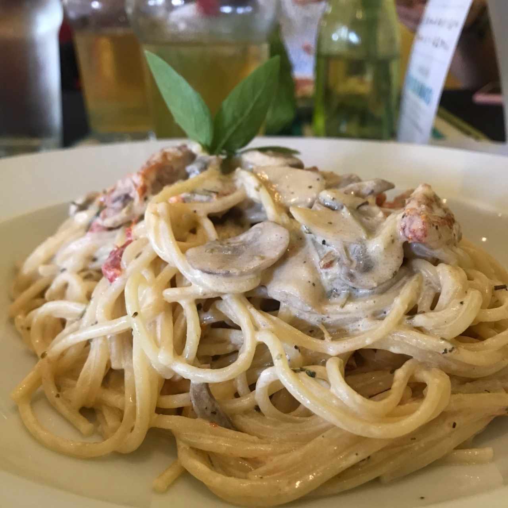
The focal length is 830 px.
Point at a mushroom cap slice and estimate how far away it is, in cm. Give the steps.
Position in the image: (241, 251)
Opposite edges: (190, 264), (288, 239)
Apparent span = sqrt((288 - 190)**2 + (264 - 239)**2) = 101 px
Actual span ~ 2.9 cm
Distance from the camera = focal length * actual span / apparent span = 830 * 2.9 / 101 = 23.8 cm
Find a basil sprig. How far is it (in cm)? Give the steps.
Position in the image: (230, 112)
Opposite edges: (161, 93), (295, 151)
Apparent span = sqrt((295 - 161)**2 + (151 - 93)**2) = 146 px
Actual span ~ 4.9 cm
Distance from the camera = focal length * actual span / apparent span = 830 * 4.9 / 146 = 27.9 cm
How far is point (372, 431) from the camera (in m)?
0.215
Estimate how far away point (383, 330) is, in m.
0.227
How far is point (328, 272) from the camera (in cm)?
23.6
